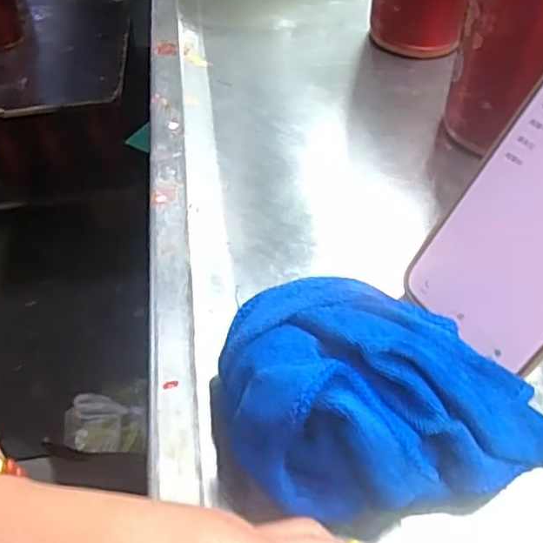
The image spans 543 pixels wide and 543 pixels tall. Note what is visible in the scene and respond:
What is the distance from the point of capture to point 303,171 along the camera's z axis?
16.08 inches

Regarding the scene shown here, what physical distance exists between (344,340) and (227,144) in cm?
20.8

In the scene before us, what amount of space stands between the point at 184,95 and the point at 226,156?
7.0 centimetres

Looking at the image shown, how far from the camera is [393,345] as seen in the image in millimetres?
268

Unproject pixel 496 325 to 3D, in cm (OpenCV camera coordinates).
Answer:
(10.4, 2.3, 30.7)

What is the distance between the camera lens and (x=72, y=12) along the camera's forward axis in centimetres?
135.5

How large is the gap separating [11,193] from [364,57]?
36.36 inches

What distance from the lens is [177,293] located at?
336 millimetres

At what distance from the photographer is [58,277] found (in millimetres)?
1203

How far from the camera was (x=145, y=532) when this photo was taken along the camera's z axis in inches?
7.27

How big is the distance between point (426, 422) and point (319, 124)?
24.0cm

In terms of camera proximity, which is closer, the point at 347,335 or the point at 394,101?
the point at 347,335

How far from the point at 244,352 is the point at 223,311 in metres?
0.063

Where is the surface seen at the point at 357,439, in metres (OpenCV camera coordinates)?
(0.031, 0.062, 0.251)

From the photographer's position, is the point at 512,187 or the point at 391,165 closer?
the point at 512,187

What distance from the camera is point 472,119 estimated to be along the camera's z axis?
409mm

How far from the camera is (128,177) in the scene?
116.1 cm

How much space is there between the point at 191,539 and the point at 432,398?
4.88 inches

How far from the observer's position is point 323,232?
377 mm

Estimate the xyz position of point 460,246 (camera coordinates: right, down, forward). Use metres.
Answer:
(0.092, -0.014, 0.317)

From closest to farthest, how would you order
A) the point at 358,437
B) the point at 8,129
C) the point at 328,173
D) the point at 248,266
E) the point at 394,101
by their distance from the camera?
the point at 358,437 < the point at 248,266 < the point at 328,173 < the point at 394,101 < the point at 8,129

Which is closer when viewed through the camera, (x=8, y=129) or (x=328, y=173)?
(x=328, y=173)

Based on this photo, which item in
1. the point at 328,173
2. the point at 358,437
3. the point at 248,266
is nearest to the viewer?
the point at 358,437
